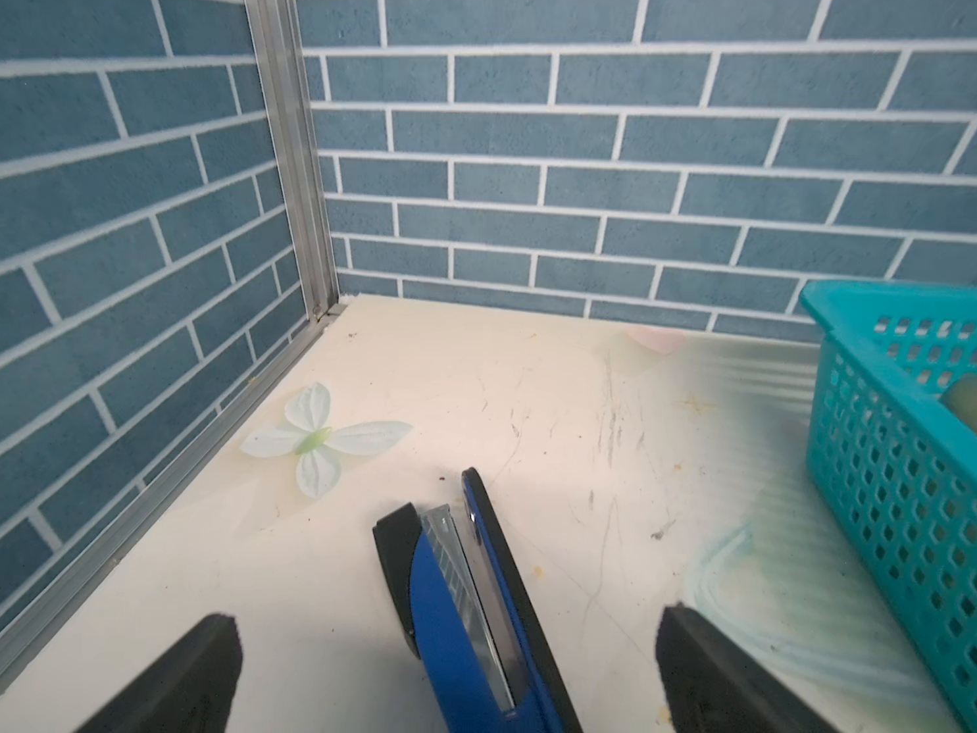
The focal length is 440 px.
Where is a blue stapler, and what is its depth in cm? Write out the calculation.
Pixel: (459, 594)
Endpoints: (409, 646), (528, 598)
Apparent size = √((528 − 409)² + (646 − 598)²) = 128 px
Actual size ≈ 5.4 cm
Distance from the camera = focal length × actual size / apparent size = 440 × 5.4 / 128 = 18.6 cm
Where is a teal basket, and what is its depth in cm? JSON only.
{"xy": [951, 572], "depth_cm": 17.3}
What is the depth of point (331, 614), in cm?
21.8
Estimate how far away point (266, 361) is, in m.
0.47
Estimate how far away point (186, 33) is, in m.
0.34
